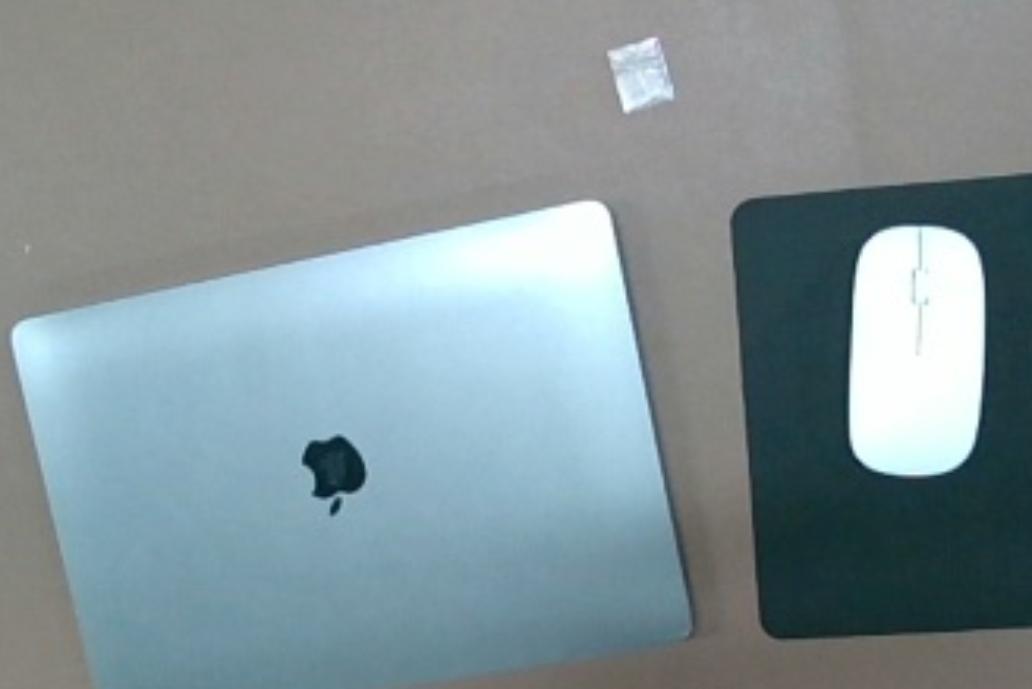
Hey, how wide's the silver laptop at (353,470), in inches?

8.2 inches

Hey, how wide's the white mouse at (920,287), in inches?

2.3 inches

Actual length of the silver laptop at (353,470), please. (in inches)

11.8 inches

